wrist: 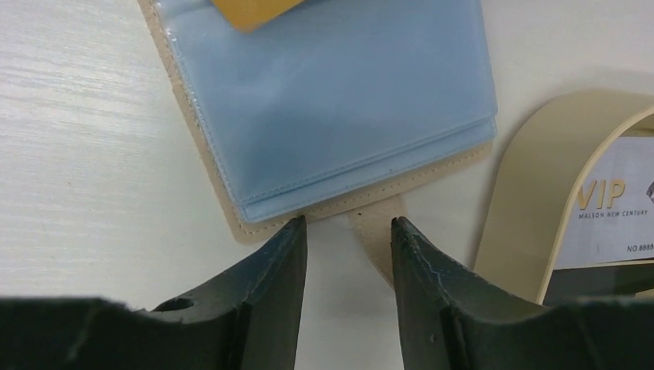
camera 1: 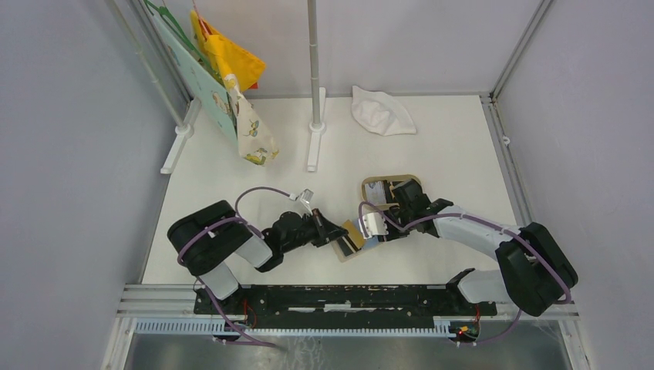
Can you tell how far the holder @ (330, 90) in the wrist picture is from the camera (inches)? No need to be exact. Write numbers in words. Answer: five inches
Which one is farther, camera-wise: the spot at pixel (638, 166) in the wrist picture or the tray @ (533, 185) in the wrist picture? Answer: the spot at pixel (638, 166) in the wrist picture
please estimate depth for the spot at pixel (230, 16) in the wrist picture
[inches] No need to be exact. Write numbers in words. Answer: four inches
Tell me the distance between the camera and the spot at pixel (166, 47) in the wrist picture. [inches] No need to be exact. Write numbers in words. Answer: five inches
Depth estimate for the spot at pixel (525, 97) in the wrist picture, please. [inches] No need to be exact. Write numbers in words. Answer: six inches
